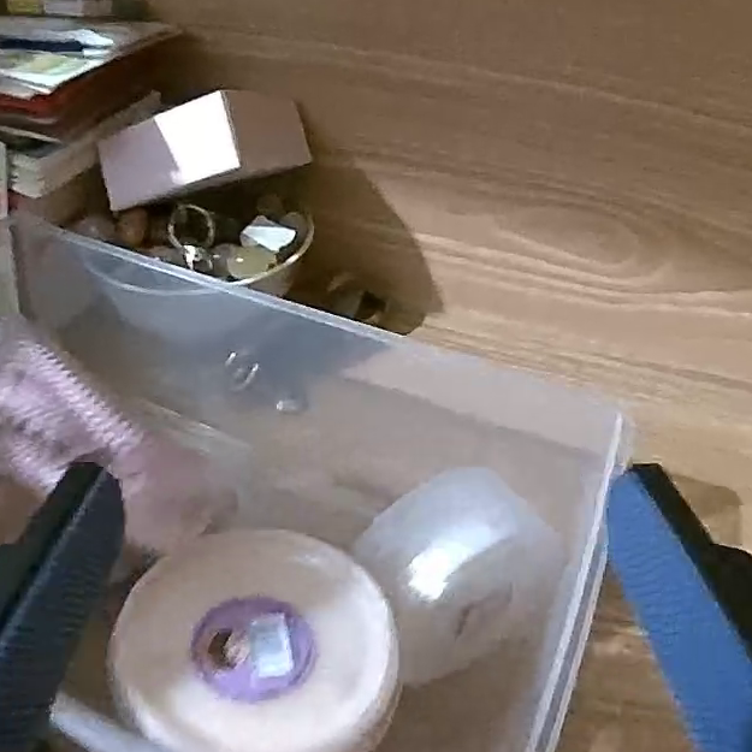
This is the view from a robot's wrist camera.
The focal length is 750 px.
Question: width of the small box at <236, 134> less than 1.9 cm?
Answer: no

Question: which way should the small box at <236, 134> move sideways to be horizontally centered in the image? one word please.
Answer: right

